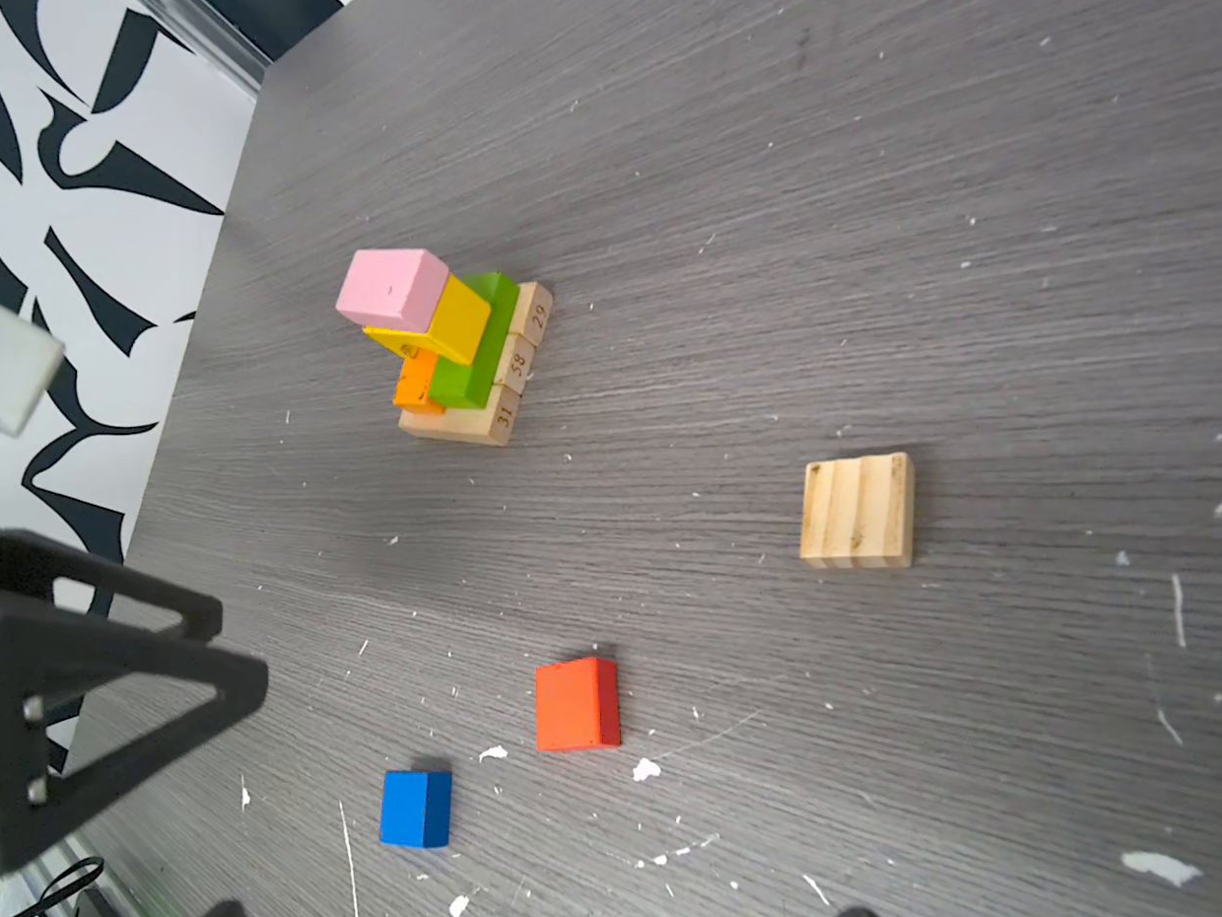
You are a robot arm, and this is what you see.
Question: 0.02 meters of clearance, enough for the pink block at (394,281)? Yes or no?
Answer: No

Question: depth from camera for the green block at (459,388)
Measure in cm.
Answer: 31.1 centimeters

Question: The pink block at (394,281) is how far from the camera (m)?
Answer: 0.292 meters

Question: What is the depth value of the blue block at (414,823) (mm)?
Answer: 294 millimeters

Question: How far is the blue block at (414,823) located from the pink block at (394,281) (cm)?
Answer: 22.5 centimeters

